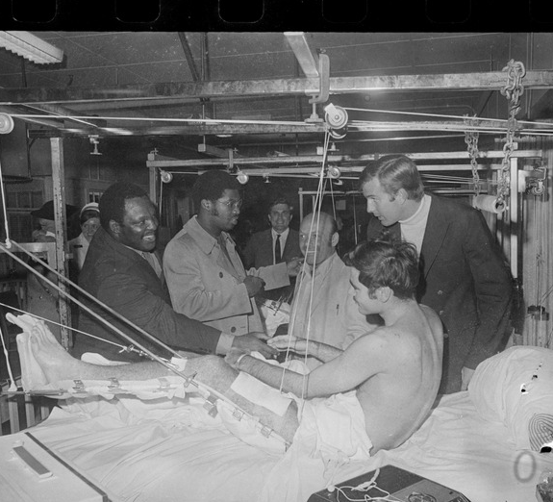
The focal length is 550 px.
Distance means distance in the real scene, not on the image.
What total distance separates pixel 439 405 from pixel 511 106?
3.24 feet

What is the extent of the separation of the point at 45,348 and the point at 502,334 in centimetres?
156

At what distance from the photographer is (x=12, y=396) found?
1.93 metres

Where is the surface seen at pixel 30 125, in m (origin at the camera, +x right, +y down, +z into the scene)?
(-0.84, -0.42, 1.98)

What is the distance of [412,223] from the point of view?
6.02 feet

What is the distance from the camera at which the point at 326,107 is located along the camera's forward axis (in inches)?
69.2

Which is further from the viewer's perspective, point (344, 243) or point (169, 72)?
point (169, 72)

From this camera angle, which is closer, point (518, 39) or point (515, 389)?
point (515, 389)

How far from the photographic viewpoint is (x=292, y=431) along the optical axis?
180 cm

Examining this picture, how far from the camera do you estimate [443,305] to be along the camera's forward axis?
1812 mm

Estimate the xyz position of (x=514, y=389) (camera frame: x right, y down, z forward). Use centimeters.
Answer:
(79, 46, 177)

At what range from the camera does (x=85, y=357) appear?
6.36ft

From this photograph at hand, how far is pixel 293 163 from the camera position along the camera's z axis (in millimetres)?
1865

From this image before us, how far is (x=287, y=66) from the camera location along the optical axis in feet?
6.70

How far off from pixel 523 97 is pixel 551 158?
32 centimetres

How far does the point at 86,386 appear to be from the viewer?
6.37 feet

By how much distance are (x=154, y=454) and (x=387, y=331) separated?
88 centimetres

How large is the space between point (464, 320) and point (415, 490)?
1.89 feet

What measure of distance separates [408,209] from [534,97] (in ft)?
2.39

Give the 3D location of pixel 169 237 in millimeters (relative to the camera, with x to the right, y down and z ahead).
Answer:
(-362, -45, 1914)
